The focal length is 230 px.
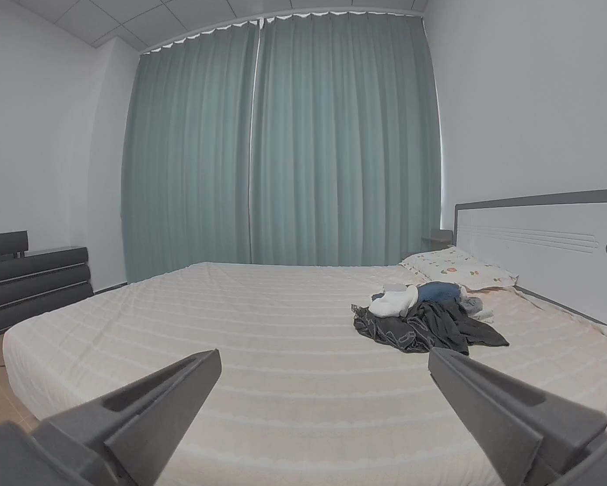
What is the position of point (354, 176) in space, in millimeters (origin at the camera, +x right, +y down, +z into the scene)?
(431, -565, 1859)

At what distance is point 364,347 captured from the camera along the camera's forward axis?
0.557 meters

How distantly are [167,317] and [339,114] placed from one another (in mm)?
1932

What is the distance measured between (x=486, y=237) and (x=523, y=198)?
0.362m

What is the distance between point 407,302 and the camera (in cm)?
64.7

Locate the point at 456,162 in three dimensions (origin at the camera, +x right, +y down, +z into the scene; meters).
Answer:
(1.156, -0.619, 1.443)

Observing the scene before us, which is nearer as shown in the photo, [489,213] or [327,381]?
[327,381]

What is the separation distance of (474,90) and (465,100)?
133mm

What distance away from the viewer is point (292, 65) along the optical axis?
181.5 cm

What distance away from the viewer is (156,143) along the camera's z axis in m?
2.093

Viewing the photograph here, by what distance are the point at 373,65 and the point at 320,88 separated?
0.570 m

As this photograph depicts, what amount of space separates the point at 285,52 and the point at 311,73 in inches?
15.06

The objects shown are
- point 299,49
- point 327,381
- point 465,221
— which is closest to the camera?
point 327,381

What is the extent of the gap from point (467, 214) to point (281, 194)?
1474 millimetres

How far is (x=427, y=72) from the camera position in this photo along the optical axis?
1634mm

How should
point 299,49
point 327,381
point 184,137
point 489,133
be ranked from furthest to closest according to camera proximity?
point 184,137, point 299,49, point 489,133, point 327,381

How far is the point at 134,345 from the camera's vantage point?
1.736ft

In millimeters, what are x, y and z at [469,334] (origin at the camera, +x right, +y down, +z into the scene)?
(470, 265, 523)

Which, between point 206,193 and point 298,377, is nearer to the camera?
point 298,377

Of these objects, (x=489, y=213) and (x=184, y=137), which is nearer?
(x=489, y=213)

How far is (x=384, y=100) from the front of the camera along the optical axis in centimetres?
174.2

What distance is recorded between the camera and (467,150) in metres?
1.276

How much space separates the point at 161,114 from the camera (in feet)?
6.730
